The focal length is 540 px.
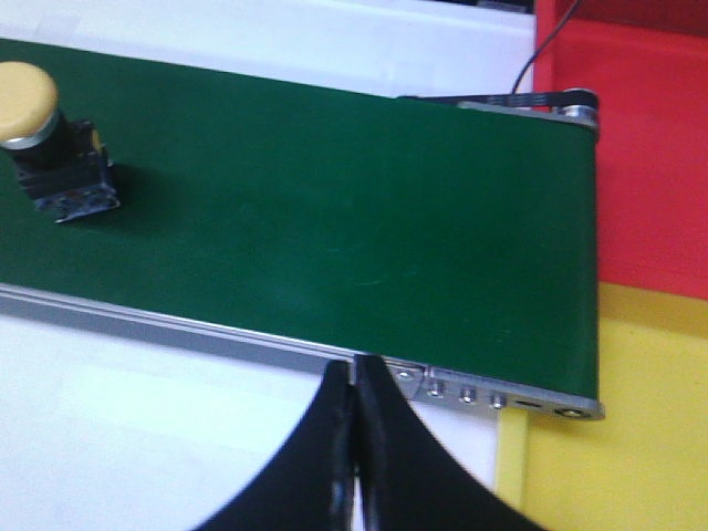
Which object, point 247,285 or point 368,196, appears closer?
point 247,285

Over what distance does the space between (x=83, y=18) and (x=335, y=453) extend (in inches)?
18.33

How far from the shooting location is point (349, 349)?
25.0cm

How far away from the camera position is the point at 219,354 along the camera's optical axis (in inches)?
12.60

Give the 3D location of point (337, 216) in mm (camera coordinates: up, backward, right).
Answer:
(19, -278, -6)

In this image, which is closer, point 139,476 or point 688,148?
point 139,476

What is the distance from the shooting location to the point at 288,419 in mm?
305

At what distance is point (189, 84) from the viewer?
0.313 meters

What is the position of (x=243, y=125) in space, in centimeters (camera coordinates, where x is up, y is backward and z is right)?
(7.0, -30.1, -5.9)

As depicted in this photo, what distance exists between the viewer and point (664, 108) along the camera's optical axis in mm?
396

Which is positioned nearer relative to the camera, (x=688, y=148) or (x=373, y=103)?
(x=373, y=103)

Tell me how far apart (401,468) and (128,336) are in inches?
11.29

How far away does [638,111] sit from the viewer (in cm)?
39.5

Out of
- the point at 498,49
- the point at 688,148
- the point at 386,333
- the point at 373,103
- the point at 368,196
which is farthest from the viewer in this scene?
the point at 498,49

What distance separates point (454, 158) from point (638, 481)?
19.6 cm

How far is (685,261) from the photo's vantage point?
34.3 cm

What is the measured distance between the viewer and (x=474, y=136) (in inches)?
11.80

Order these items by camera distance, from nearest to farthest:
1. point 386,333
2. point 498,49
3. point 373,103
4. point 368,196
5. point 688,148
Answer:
point 386,333 < point 368,196 < point 373,103 < point 688,148 < point 498,49

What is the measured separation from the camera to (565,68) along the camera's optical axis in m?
0.411

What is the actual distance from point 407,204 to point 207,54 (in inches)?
9.09

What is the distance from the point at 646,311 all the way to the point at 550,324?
9.7 centimetres

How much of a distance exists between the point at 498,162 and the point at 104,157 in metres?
0.198

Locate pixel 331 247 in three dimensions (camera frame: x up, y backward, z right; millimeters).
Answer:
(3, -271, -10)
